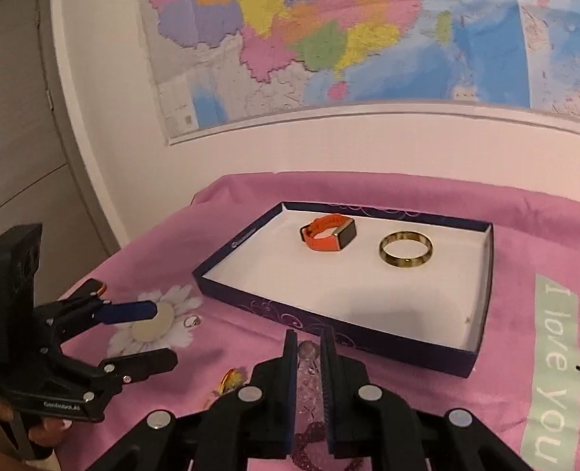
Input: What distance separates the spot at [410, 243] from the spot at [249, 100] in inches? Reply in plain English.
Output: roughly 15.3 inches
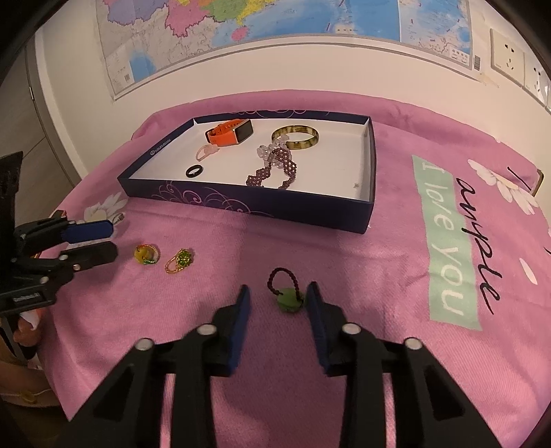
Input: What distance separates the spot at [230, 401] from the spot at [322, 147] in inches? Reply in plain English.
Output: roughly 10.3 inches
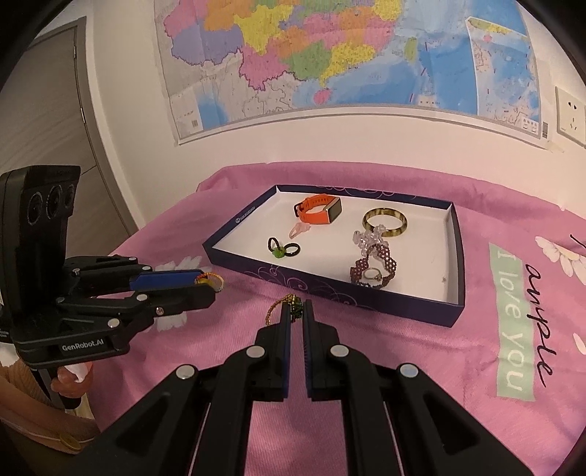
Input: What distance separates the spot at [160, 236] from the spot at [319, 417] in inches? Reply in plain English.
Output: roughly 16.5 inches
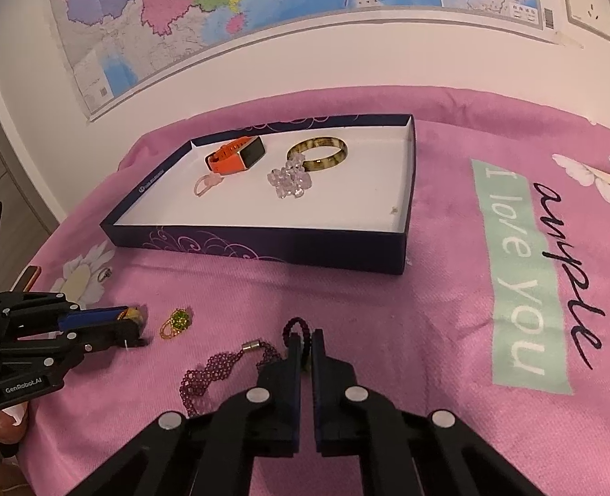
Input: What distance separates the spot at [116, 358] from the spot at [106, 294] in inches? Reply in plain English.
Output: roughly 3.2 inches
